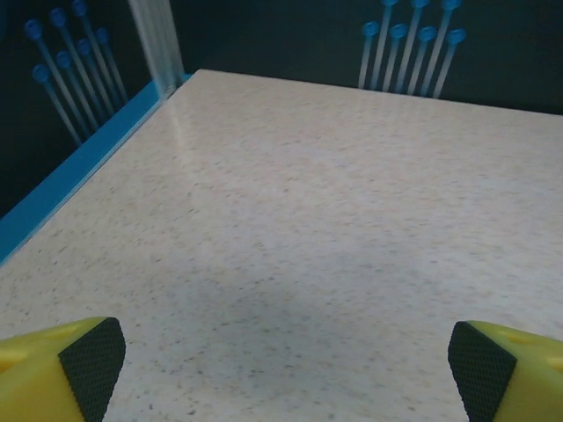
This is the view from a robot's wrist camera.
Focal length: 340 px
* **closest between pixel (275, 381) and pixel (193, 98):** pixel (275, 381)
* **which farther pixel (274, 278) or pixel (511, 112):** pixel (511, 112)
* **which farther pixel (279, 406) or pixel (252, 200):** pixel (252, 200)
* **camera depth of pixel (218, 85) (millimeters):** 541
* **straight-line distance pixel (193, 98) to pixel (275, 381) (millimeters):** 420
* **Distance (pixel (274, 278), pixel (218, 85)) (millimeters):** 366
